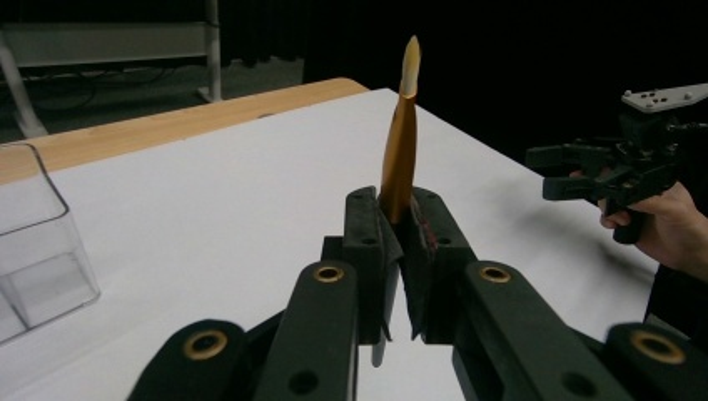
Input: Depth to pixel (540, 182), please.
A. 350 millimetres B. 546 millimetres
Output: B
Input: Pixel (540, 182) to pixel (69, 76), how far?
A. 2148 millimetres B. 4058 millimetres
Output: A
Input: Depth of pixel (77, 161) from the viewer?
A. 398 millimetres B. 265 millimetres
Output: A
Input: how far away is pixel (82, 35) from the camera in this shot
A. 2915 millimetres B. 1356 millimetres C. 6269 millimetres
Output: B
